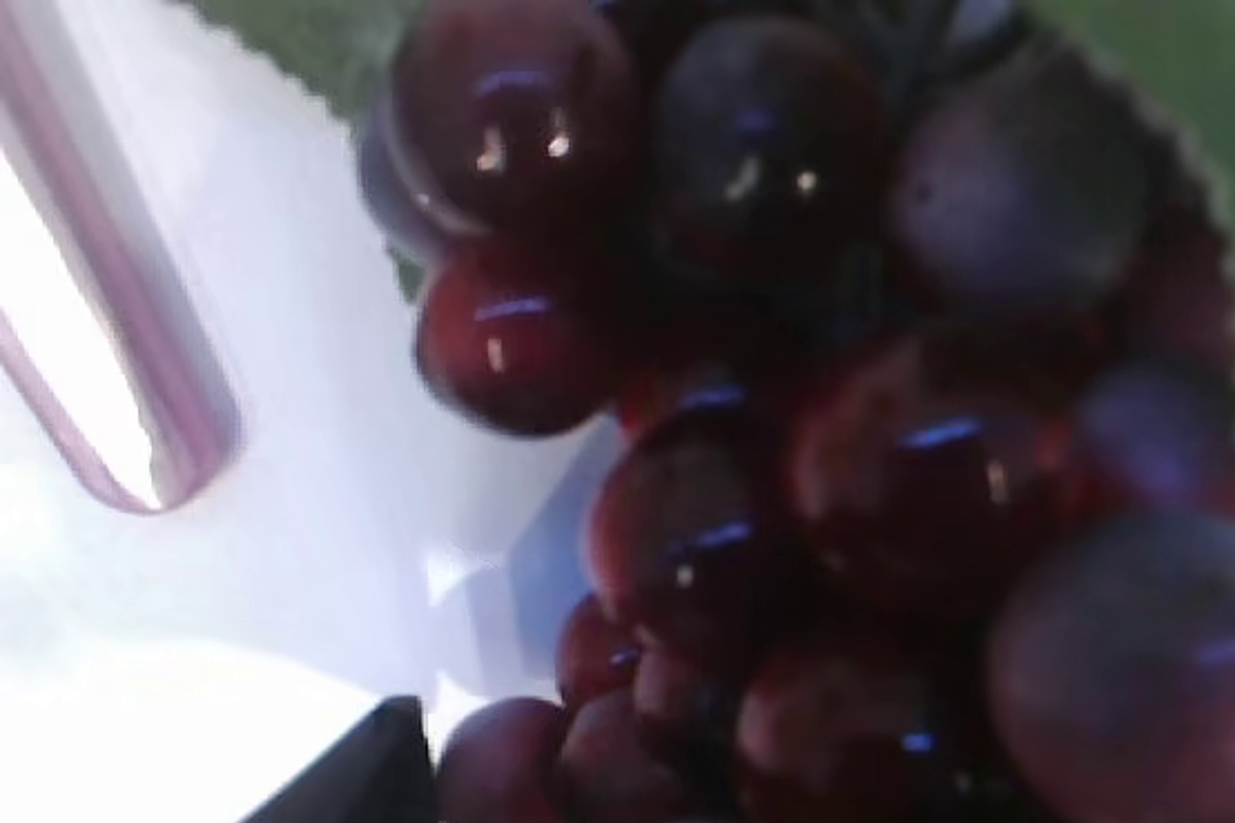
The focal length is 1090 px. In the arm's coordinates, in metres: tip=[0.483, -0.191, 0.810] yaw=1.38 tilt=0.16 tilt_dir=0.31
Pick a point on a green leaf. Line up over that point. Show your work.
Green leaf: at (335, 45)
Where the gripper would land: (693, 616)
Offset right in the picture ≈ -0.031 m
Offset up in the picture ≈ 0.067 m
Picture right, in the arm's axes = (cos(yaw), sin(yaw)) = (cos(1.38), sin(1.38)) = (0.190, 0.982)
Picture up, in the arm's axes = (-sin(yaw), cos(yaw)) = (-0.982, 0.190)
Move = offset right * picture right + offset up * picture up = -0.031 * (0.190, 0.982) + 0.067 * (-0.982, 0.190) = (-0.072, -0.018) m
Target = tip + move = (0.483, -0.191) + (-0.072, -0.018) = (0.411, -0.209) m
Length of the move = sqrt((-0.072)^2 + (-0.018)^2) = 0.074 m
Lined up before moving (within 0.02 m)? 0.074 >= 0.02, so no
